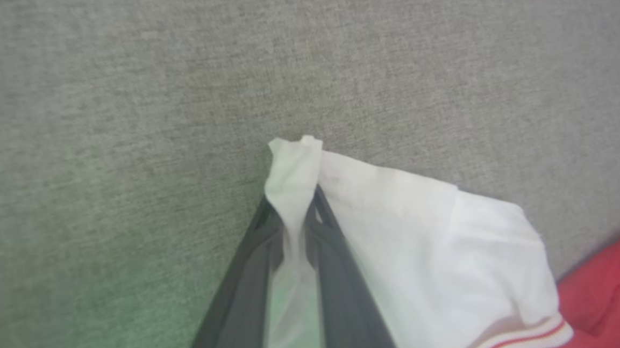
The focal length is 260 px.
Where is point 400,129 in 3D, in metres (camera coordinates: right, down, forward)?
(0.033, -0.017, 0.096)

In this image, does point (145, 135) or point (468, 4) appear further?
point (468, 4)

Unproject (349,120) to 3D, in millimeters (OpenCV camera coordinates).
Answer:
(14, -19, 91)

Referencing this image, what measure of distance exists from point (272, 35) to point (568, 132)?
13.9cm

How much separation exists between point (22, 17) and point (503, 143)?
6.62 inches

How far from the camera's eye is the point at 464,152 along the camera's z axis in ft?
0.34

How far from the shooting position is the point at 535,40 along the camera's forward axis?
0.361 feet

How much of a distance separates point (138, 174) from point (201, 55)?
4.0 cm

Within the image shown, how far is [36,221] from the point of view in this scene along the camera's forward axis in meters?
0.07

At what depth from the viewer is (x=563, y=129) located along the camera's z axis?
4.67 inches

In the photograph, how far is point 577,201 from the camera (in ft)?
0.42

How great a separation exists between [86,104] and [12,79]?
0.81 inches

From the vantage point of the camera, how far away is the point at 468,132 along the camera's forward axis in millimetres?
104

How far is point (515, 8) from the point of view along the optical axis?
0.11 metres

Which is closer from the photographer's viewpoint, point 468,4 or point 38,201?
point 38,201

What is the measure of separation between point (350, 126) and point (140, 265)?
0.08m

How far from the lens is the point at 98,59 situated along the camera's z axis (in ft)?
0.23

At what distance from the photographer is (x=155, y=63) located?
7.5 cm

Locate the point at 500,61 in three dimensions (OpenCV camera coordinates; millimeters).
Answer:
(77, -46, 105)
